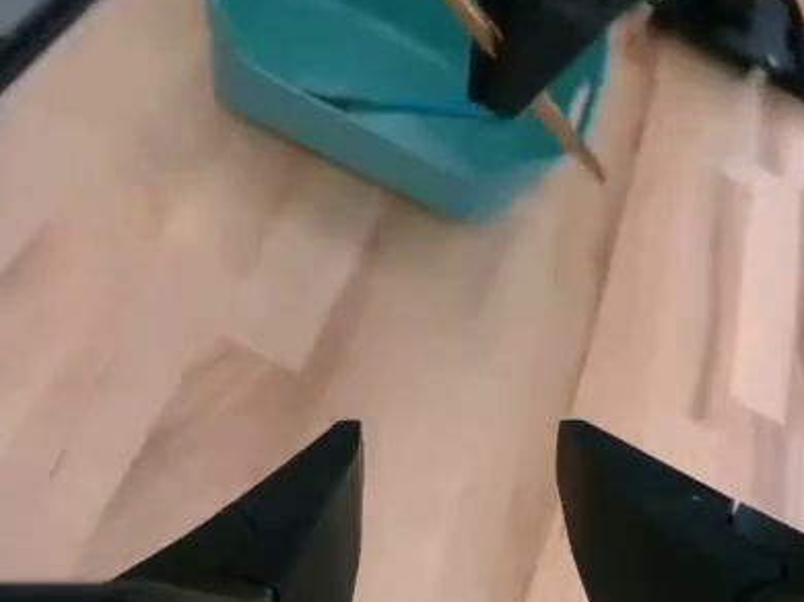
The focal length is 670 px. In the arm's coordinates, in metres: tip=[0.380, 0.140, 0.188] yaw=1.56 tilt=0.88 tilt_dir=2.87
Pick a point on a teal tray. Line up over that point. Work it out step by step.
Teal tray: pixel (332, 23)
Where the gripper would land: (288, 583)
Error right in the picture ≈ -0.004 m
Error up in the picture ≈ 0.329 m
Picture right, in the arm's axes = (cos(yaw), sin(yaw)) = (cos(1.56), sin(1.56)) = (0.011, 1.000)
Picture up, in the arm's axes = (-sin(yaw), cos(yaw)) = (-1.000, 0.011)
Move = error right × picture right + error up × picture up = -0.004 × (0.011, 1.000) + 0.329 × (-1.000, 0.011) = (-0.329, 0.000) m
Target = tip + move = (0.380, 0.140) + (-0.329, 0.000) = (0.051, 0.140) m
Distance to move = √((-0.329)² + 0.000²) = 0.329 m
Already lined up (within 0.02 m)? 0.329 ≥ 0.02, so no
